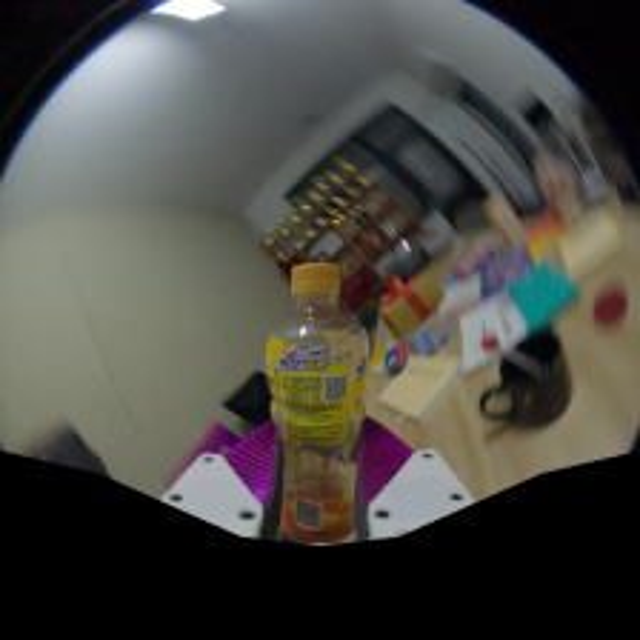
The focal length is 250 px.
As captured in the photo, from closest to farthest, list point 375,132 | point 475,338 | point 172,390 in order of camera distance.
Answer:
point 475,338 < point 172,390 < point 375,132

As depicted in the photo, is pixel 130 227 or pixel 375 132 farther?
pixel 375 132

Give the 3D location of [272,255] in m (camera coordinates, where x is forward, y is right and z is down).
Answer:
(3.329, -0.655, -0.873)

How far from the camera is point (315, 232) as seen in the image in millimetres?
3085

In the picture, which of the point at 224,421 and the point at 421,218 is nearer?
the point at 224,421

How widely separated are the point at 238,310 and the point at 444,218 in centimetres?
268.8

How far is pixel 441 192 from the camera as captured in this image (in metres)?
2.691

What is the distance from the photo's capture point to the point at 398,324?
2.657 ft

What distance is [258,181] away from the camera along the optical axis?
3.091 meters

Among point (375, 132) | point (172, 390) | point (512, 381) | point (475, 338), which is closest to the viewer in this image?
point (512, 381)

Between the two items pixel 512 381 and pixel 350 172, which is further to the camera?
pixel 350 172

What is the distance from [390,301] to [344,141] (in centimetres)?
307.5

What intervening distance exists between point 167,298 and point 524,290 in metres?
2.036

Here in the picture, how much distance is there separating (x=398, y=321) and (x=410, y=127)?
332.4 centimetres

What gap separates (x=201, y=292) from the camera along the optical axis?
1.978 meters

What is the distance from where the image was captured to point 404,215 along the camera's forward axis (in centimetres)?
276.7

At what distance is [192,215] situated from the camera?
2.567 m

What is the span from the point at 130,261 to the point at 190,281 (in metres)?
0.595

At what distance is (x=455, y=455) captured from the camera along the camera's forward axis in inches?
10.04

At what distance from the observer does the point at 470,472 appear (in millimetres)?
210

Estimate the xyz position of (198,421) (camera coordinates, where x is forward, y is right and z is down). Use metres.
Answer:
(1.281, -0.731, 0.614)

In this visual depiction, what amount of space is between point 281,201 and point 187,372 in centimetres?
277.5

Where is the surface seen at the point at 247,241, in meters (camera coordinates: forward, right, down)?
(3.165, -0.988, -1.048)
